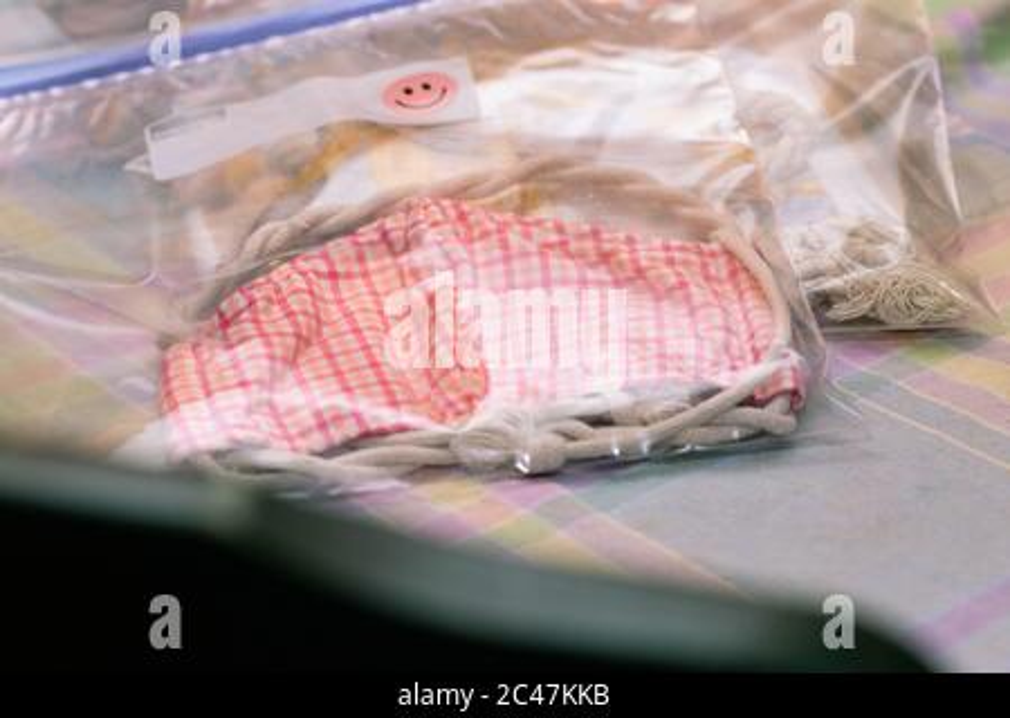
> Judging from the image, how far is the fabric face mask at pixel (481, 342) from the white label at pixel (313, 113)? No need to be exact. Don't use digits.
twelve centimetres
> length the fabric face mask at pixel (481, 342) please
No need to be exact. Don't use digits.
eighteen centimetres
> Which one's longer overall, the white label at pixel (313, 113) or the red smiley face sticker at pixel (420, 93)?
the white label
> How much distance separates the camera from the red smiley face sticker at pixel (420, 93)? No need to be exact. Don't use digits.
seventy-seven centimetres
